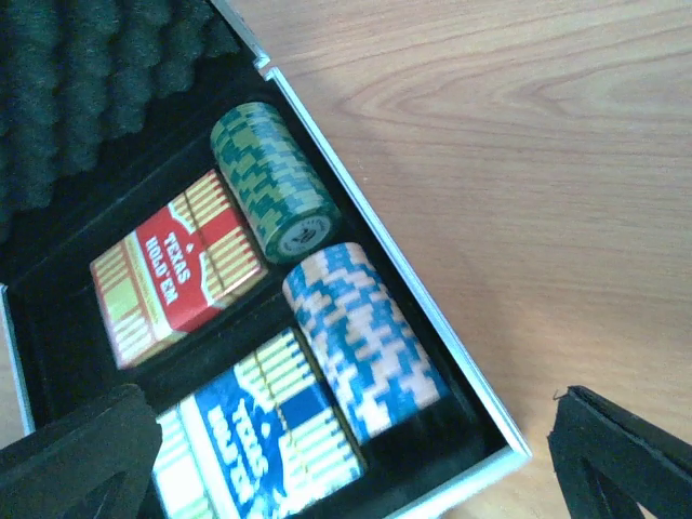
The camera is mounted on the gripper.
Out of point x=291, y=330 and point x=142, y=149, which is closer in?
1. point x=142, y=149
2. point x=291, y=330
2. point x=291, y=330
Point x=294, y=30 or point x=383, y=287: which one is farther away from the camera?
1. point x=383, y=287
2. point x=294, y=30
2. point x=294, y=30
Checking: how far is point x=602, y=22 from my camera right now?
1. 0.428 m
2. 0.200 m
2. 0.200 m
